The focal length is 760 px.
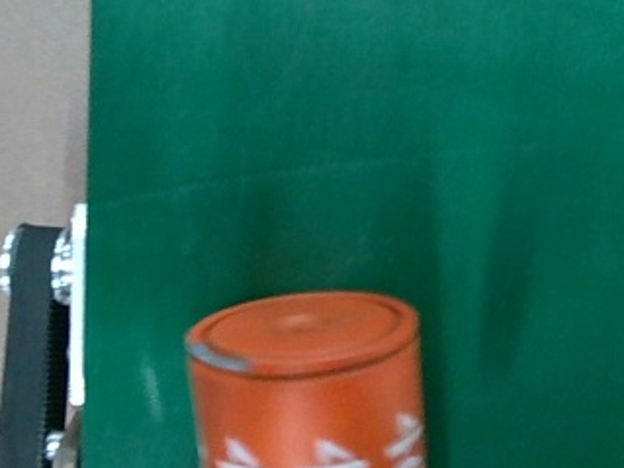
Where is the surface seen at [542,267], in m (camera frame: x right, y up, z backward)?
(0.054, -0.008, -0.172)

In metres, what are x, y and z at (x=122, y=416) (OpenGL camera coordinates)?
(-0.044, -0.042, -0.179)

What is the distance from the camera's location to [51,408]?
0.664 ft

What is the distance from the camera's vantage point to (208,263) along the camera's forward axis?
0.17 meters

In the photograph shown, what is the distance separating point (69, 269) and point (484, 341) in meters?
0.11

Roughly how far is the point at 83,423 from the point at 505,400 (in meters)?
0.10

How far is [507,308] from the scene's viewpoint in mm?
174

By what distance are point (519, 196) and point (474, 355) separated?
39 millimetres

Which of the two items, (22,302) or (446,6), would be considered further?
(22,302)

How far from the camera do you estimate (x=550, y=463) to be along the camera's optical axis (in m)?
0.18

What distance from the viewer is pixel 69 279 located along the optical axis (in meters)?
0.20

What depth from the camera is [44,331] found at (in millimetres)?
203

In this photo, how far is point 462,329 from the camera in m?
0.18

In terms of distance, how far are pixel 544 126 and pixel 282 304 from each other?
70 mm

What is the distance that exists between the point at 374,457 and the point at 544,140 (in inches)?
3.13

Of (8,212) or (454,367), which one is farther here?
(8,212)

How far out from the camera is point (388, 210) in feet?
0.55

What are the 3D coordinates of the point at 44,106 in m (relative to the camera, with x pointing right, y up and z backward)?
(-0.079, 0.038, -0.231)

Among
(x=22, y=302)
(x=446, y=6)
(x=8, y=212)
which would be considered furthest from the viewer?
(x=8, y=212)

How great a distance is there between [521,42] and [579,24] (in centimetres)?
1.3

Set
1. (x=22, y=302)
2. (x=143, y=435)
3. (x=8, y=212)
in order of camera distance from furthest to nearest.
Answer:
1. (x=8, y=212)
2. (x=22, y=302)
3. (x=143, y=435)

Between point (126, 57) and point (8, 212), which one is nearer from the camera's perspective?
point (126, 57)

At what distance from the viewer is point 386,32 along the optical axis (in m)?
0.16
